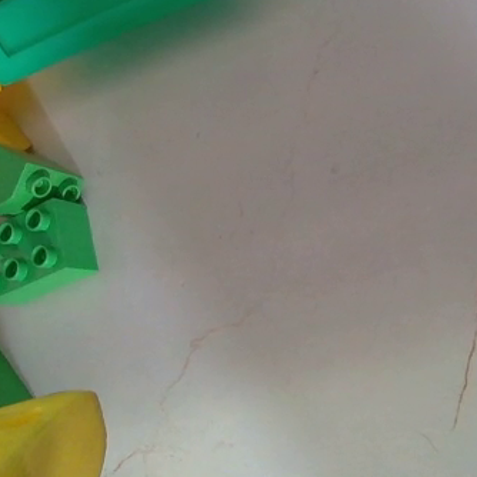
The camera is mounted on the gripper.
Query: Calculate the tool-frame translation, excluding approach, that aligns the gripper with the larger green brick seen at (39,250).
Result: left 11.9 cm, then down 4.1 cm
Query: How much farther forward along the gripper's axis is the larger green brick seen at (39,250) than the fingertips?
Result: ~12.8 cm
